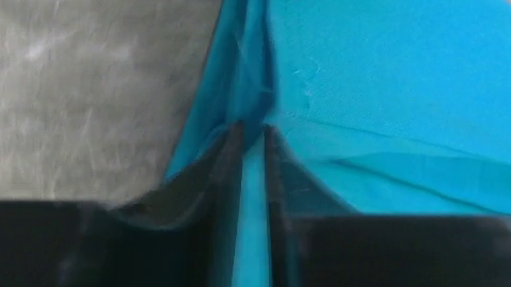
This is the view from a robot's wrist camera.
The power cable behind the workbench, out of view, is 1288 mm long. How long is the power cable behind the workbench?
1288 mm
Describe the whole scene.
A bright blue-teal cloth with several folds covers the middle and right of the view, lying on a grey, faintly mottled surface. Two dark gripper fingers reach in from the bottom corners, with their tips close together over the cloth. The picture is rather blurry.
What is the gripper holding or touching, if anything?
It seems to be at a fold of blue-teal cloth.
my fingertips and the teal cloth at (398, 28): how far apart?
12.4 centimetres
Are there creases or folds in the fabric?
Yes, the fabric has visible folds.
